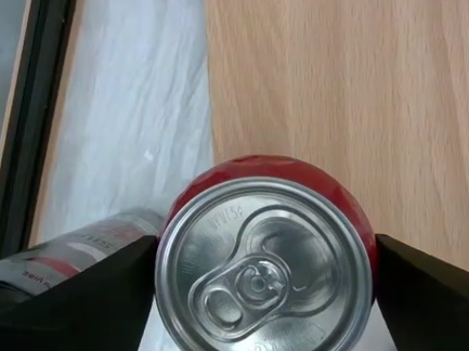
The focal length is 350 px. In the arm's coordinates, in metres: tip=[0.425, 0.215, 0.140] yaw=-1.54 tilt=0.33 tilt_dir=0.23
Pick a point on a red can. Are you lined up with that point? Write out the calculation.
Red can: at (269, 256)
Spot straight below the gripper: (257, 250)
Gap right in the image ≈ 0.002 m
Gap up in the image ≈ 0.003 m
Image right, in the arm's axes = (cos(yaw), sin(yaw)) = (cos(-1.54), sin(-1.54)) = (0.031, -1.000)
Image up, in the arm's axes = (-sin(yaw), cos(yaw)) = (1.000, 0.031)
Move = gap right × image right + gap up × image up = 0.002 × (0.031, -1.000) + 0.003 × (1.000, 0.031) = (0.003, -0.002) m
Target = tip + move = (0.425, 0.215) + (0.003, -0.002) = (0.428, 0.213) m
Distance to move = √(0.003² + (-0.002)²) = 0.004 m
Lined up (within 0.02 m)? 0.004 < 0.02, so yes
